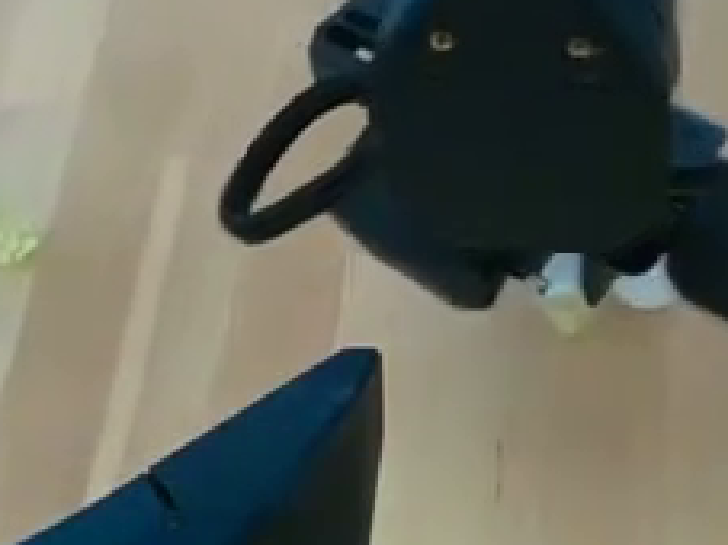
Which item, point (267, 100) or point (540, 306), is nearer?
point (540, 306)

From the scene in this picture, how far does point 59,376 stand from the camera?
47.4 cm

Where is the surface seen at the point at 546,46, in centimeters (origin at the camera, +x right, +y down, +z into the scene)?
(3.2, -3.9, 17.7)

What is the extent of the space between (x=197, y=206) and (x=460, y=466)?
173 millimetres

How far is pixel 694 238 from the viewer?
0.914 feet

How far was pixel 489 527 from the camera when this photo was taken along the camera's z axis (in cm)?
41.2

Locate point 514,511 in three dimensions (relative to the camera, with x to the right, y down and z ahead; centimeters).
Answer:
(6.1, 9.5, 41.2)

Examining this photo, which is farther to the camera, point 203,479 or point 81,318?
point 81,318

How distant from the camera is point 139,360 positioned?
0.47 m

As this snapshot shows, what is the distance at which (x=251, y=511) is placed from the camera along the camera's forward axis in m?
0.07

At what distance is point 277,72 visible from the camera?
1.680 ft

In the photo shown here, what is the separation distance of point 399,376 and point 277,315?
0.06m

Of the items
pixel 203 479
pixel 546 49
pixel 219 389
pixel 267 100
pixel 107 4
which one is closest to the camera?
pixel 203 479

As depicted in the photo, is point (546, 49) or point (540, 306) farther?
point (540, 306)

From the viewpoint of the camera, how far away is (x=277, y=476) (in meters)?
0.08

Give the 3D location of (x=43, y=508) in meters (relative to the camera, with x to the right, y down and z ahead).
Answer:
(-0.129, 0.096, 0.454)

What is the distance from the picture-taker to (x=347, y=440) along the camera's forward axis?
3.57 inches

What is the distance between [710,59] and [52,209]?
0.32 m

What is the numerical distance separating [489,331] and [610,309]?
5.3cm

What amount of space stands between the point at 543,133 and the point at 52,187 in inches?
14.44

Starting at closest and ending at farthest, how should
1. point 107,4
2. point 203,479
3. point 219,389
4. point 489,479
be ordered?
point 203,479, point 489,479, point 219,389, point 107,4

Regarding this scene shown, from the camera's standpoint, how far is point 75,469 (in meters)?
0.46
